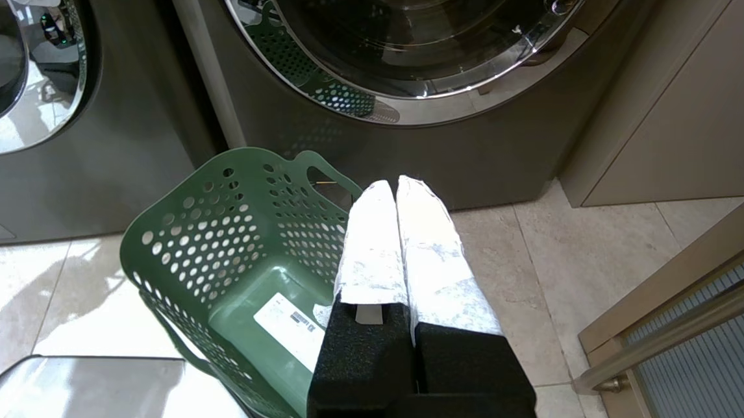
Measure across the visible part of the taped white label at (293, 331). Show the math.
True span ≈ 6.9 cm
Edges: (282, 345), (307, 316)
Span in the image = √((307 − 282)² + (345 − 316)²) = 38 px
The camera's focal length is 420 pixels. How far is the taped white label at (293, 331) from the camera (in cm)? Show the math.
Depth = focal length × true span / span in the image = 420 × 6.9 / 38 = 76.3 cm
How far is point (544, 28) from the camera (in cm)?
56.2
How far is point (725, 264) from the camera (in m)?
0.465
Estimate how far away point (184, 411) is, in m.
0.698
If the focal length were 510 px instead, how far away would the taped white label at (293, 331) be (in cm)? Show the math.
Depth = focal length × true span / span in the image = 510 × 6.9 / 38 = 92.6 cm
